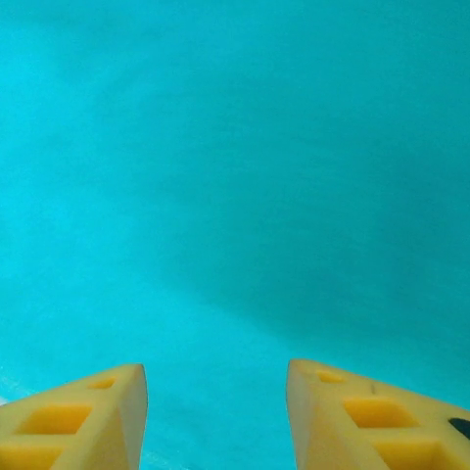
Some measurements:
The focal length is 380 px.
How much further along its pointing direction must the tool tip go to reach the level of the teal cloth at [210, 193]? Close to 6.8 cm.
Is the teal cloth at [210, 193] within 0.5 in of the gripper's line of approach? No
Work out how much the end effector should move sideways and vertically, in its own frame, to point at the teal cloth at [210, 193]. Go 0.2 cm left and 2.5 cm up.
